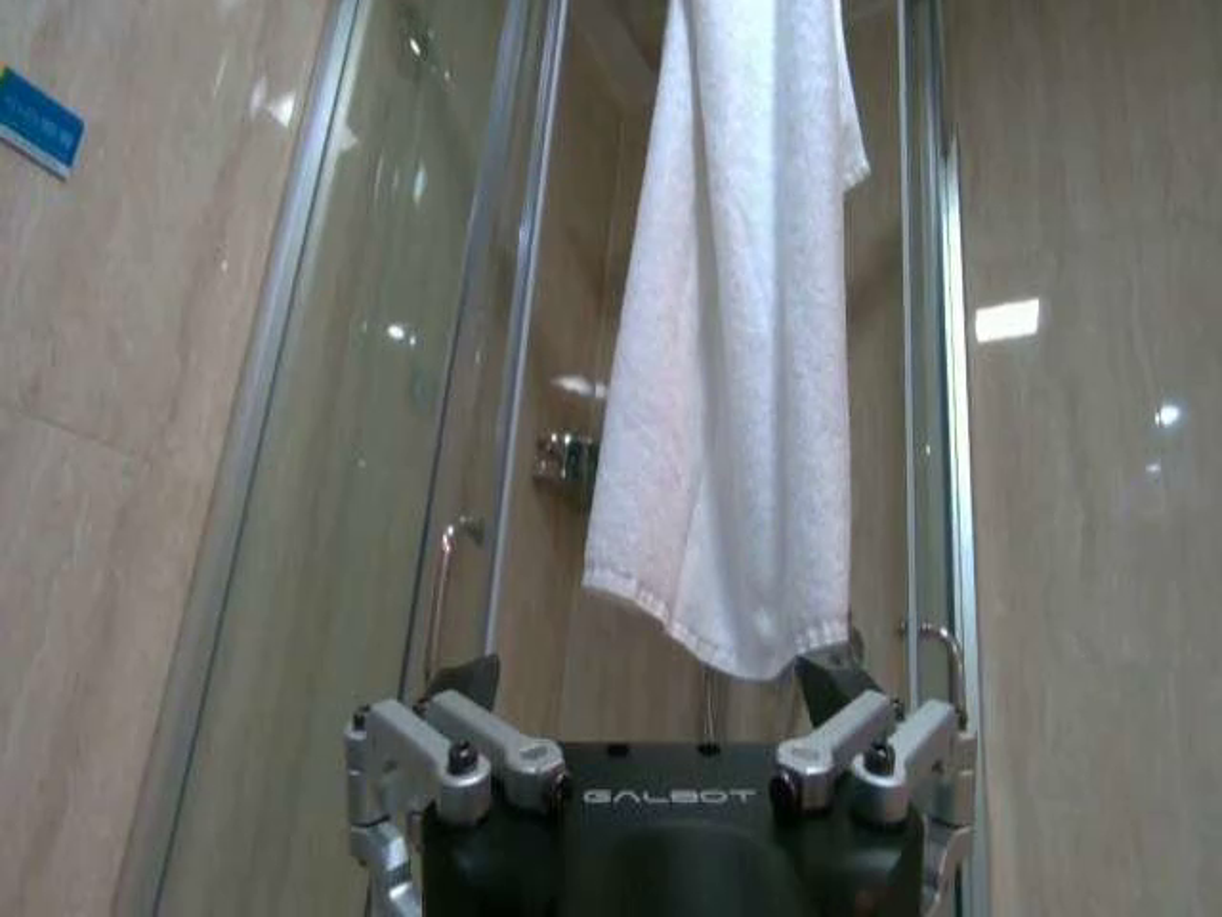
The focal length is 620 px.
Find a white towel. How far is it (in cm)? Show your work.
Location: (718, 516)
Opposite edges: (618, 331), (845, 341)
Size in pixels = sqrt((845 - 618)^2 + (341 - 331)^2) = 227 px
Actual size: about 19.9 cm
Depth = focal length * actual size / size in pixels = 620 * 19.9 / 227 = 54.4 cm
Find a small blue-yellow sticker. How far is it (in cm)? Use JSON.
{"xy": [35, 123], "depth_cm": 70.2}
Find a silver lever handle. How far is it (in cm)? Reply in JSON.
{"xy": [468, 526], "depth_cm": 65.4}
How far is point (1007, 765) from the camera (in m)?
1.024
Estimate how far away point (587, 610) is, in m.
1.529
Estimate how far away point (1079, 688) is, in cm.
100.4
